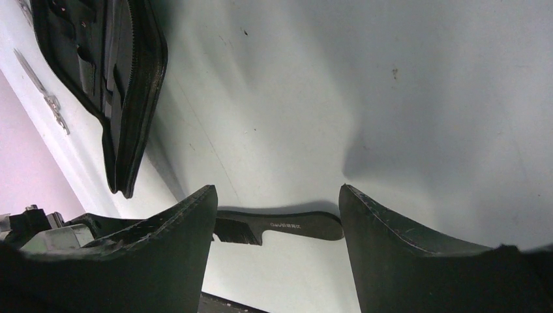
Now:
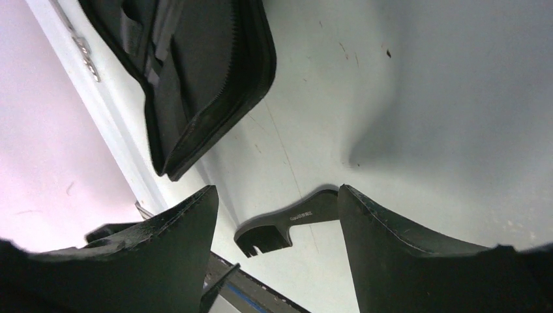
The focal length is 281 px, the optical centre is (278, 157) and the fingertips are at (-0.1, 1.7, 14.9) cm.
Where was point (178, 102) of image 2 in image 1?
[121, 116]
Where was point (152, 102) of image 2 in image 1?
[109, 132]
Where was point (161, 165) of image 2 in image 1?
[113, 178]
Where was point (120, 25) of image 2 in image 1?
[79, 70]
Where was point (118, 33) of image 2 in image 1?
[78, 78]
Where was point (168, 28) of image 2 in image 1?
[111, 59]
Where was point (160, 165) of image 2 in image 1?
[112, 178]
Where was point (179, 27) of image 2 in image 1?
[118, 54]
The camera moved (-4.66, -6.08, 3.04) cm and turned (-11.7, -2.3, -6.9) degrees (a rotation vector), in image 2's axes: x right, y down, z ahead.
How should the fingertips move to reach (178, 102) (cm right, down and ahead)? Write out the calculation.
In image 1: (121, 116)
Lens distortion: small
Without the rotation = (121, 116) rotated by (11.7, 2.3, 6.9) degrees = (136, 37)
Shift in y = 37 - 102 = -65 px
Pixels from centre = 37 - 157 = -120 px
Depth = (focal length × move down - pixels from centre × move ahead) / shift = (281 × (-6.08) - (-120) × 3.04) / (-65) = (-1708.48 - (-364.8)) / (-65) = -1343.68 / (-65) = 20.7 cm
Right of the camera = (x - centre x) × depth / focal length = (178 - 278) × 20.7 / 281 = -7.4 cm
Down from the camera = (y - centre y) × depth / focal length = (102 - 157) × 20.7 / 281 = -4.1 cm
From the fingertips = (right, down, depth) - fingertips = (-7.4, -4.1, 20.7) - (-0.1, 1.7, 14.9) = (-7.3, -5.8, 5.8) cm
Between the fingers? no
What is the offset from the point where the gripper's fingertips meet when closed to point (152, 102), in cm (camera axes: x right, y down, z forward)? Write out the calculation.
In image 1: (109, 132)
Lens distortion: small
Without the rotation = (109, 132) rotated by (11.7, 2.3, 6.9) degrees = (124, 53)
Shift in y = 53 - 102 = -49 px
Pixels from centre = 53 - 157 = -104 px
Depth = (focal length × move down - pixels from centre × move ahead) / shift = (281 × (-6.08) - (-104) × 3.04) / (-49) = (-1708.48 - (-316.16)) / (-49) = -1392.32 / (-49) = 28.4 cm
Right of the camera ≈ -12.9 cm
Down from the camera ≈ -5.6 cm
From the fingertips = (right, down, depth) - fingertips = (-12.9, -5.6, 28.4) - (-0.1, 1.7, 14.9) = (-12.8, -7.3, 13.5) cm
Between the fingers? no
